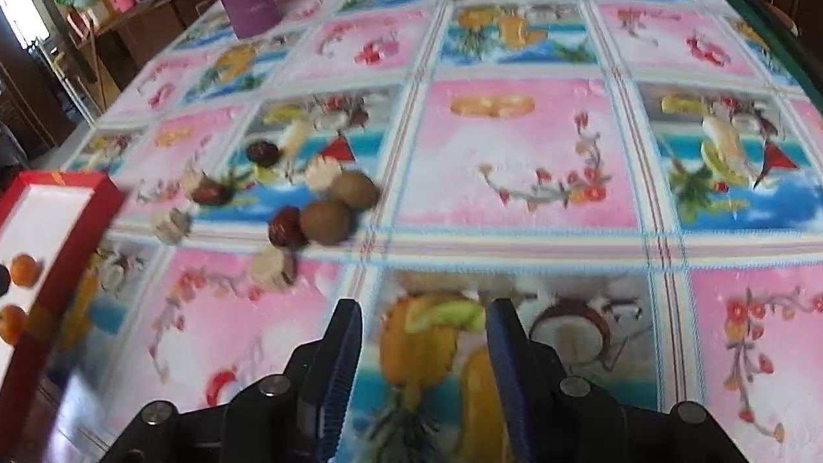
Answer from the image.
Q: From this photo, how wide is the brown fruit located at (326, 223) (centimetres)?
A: 2.8 cm
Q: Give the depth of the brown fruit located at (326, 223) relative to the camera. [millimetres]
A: 200 mm
